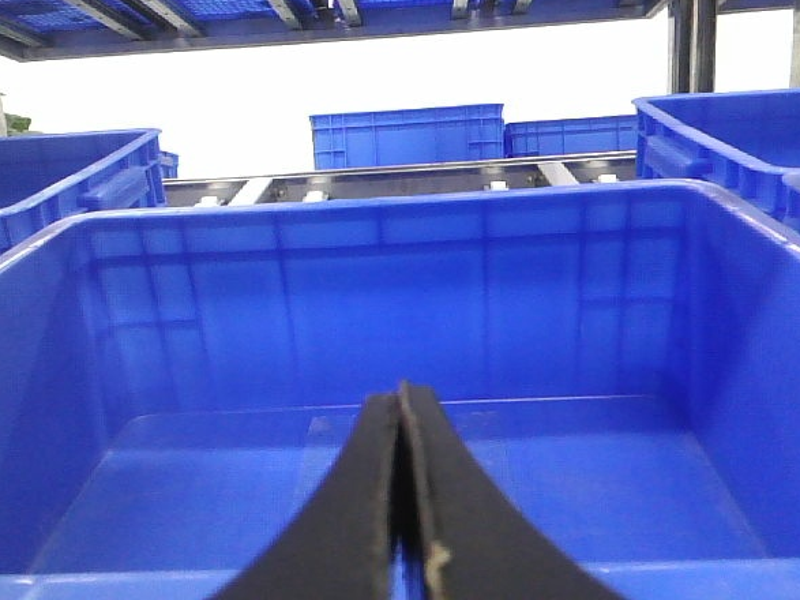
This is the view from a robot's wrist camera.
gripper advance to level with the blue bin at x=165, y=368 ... 334 mm
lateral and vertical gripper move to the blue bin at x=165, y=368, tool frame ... 168 mm to the left / 179 mm down
